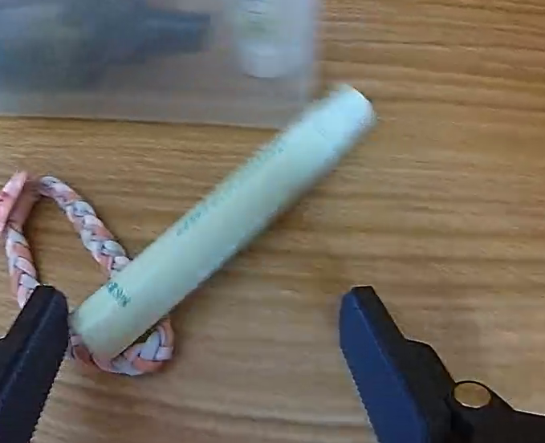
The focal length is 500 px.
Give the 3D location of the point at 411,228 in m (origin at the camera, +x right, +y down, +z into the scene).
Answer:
(0.041, 0.002, 0.142)

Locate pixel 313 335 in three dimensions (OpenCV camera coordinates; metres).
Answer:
(0.011, 0.030, 0.129)

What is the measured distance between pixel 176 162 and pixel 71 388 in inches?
3.04

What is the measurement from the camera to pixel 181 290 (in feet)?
0.407

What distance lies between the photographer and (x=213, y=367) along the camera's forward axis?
0.125 meters

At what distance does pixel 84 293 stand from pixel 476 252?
0.374 feet

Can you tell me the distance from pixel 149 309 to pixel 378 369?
0.058 metres

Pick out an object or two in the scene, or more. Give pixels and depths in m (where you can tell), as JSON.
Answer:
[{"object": "braided pink cord", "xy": [96, 245]}, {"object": "pale green tube", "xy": [227, 215], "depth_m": 0.128}]

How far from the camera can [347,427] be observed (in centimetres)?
11.6

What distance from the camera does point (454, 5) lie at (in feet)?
0.624

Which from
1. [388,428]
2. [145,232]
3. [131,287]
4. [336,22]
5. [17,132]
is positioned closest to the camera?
[388,428]

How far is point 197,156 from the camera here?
0.516 ft

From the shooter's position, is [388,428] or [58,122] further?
[58,122]

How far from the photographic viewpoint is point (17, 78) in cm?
14.6

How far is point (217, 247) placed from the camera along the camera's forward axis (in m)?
0.127

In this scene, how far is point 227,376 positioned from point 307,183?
5.7 centimetres

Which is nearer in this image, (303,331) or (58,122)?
(303,331)

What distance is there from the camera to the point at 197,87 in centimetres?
14.6
